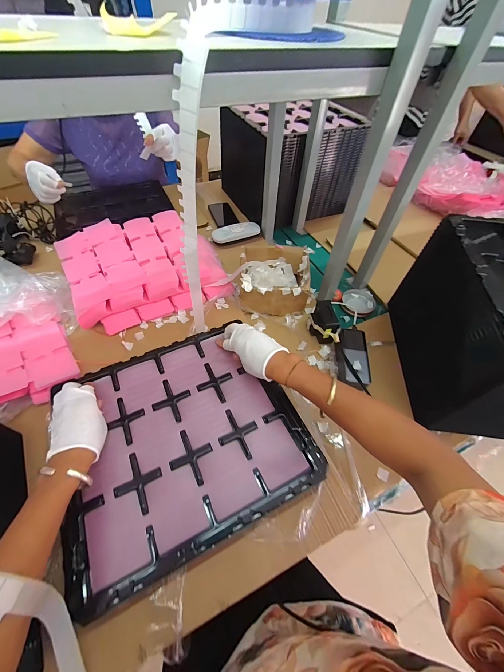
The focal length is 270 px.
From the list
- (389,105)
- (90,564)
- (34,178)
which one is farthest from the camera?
(34,178)

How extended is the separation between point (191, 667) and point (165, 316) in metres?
0.62

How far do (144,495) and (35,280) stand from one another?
22.33 inches

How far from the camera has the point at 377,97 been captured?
1.328ft

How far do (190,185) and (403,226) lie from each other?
893 mm

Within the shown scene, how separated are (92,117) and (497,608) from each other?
1.43 m

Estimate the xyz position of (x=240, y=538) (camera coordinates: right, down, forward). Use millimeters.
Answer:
(-18, 311, 416)

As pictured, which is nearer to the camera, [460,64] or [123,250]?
[460,64]

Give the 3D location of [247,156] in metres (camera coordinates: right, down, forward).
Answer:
(-0.016, -0.667, 1.008)

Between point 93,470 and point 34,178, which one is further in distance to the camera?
point 34,178

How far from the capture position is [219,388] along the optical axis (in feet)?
1.64

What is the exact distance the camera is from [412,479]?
0.33 m

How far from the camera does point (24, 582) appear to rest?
258mm

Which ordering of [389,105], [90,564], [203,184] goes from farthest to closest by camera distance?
1. [203,184]
2. [389,105]
3. [90,564]

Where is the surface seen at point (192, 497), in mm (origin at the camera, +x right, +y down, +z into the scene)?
(-87, 237, 398)

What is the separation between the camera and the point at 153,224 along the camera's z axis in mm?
772

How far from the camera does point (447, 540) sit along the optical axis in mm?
260

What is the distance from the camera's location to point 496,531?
0.759 feet

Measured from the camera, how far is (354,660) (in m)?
0.24

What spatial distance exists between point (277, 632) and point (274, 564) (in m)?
0.18

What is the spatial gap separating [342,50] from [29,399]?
758mm

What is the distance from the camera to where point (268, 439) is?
0.45 m

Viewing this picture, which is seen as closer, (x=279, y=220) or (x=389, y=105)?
(x=389, y=105)
